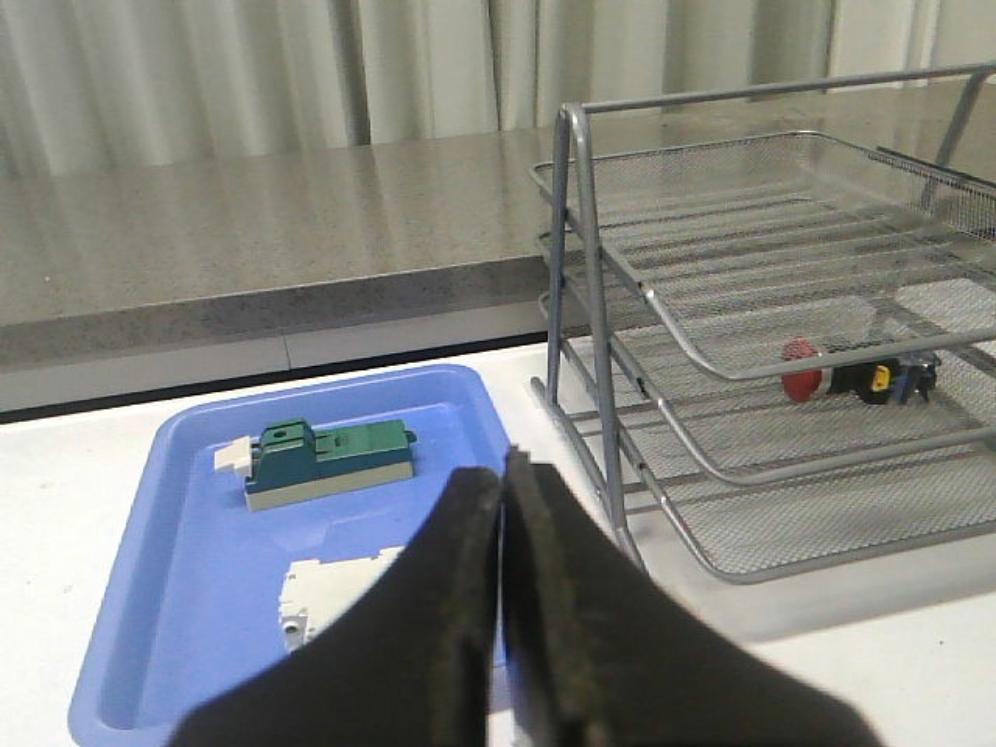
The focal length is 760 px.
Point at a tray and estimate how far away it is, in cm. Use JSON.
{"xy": [157, 624], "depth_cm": 45.7}
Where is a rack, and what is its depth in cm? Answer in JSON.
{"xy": [747, 280], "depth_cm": 47.3}
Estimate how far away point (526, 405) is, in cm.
66.2
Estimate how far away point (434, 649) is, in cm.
7.0
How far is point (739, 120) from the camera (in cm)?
114.7
